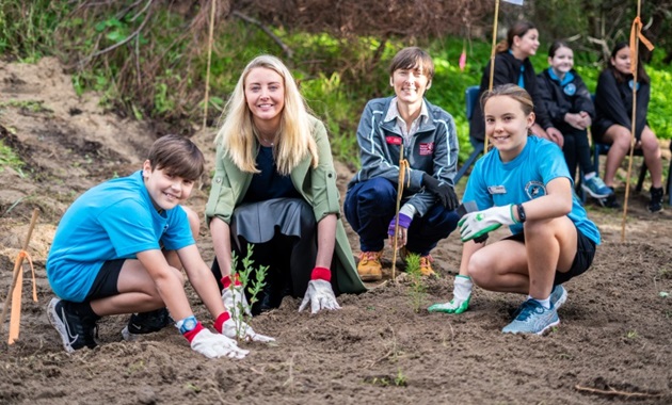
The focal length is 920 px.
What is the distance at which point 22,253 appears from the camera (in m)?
3.70

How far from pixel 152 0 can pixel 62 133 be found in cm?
174

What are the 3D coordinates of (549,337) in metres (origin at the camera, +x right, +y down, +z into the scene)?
(0.90, 0.56, 3.86)

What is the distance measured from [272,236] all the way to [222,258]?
27 centimetres

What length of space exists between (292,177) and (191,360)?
1.33m

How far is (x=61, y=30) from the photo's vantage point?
27.2ft

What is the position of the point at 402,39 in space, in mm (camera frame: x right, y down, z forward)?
(655, -1598, 9055)

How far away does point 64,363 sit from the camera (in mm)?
3590

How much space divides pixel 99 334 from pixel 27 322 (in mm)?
386

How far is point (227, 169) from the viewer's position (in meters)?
4.58

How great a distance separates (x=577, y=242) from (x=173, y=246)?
176 cm

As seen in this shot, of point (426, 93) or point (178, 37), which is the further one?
point (426, 93)

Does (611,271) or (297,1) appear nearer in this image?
(611,271)

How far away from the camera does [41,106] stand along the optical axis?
7648mm

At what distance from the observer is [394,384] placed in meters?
3.29

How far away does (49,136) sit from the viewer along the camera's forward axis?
7.36 metres

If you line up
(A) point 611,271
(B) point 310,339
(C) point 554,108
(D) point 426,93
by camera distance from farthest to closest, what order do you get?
(D) point 426,93 > (C) point 554,108 > (A) point 611,271 > (B) point 310,339

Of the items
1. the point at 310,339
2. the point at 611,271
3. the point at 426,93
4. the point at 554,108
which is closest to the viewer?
the point at 310,339

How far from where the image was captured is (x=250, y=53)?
9.00 meters

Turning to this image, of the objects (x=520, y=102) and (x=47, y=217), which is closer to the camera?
(x=520, y=102)

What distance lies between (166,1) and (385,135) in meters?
4.15

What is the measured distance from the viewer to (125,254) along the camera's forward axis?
371cm

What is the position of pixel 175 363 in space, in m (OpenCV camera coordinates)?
(-0.60, 0.61, 3.47)
